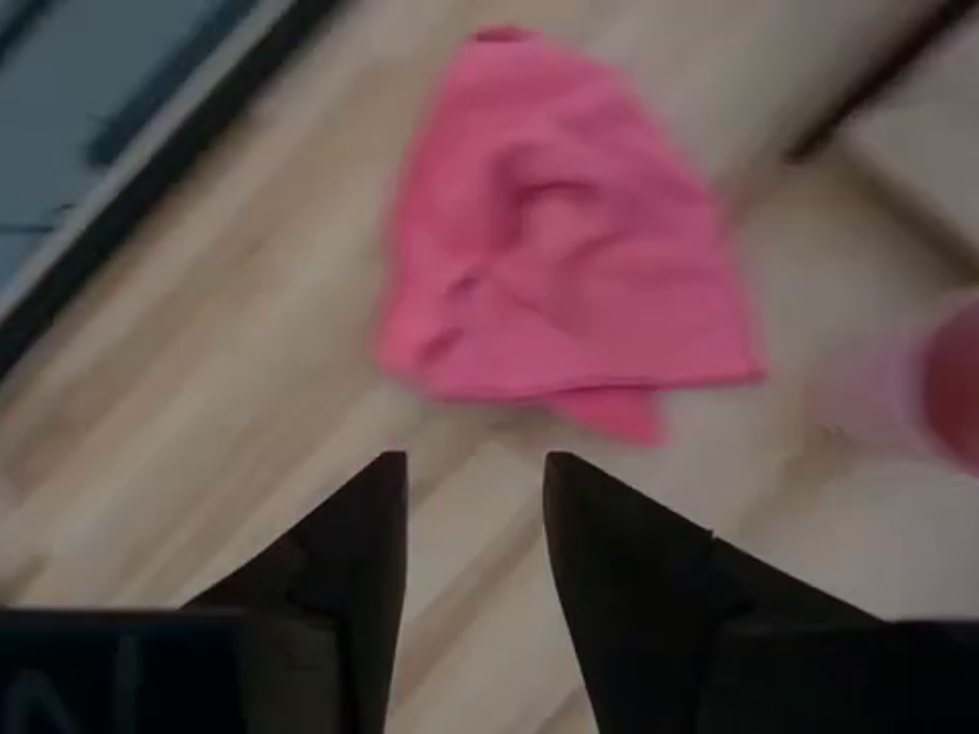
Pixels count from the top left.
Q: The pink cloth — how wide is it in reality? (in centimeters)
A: Around 19.5 cm
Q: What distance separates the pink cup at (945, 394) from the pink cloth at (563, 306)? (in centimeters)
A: Around 19.6 cm
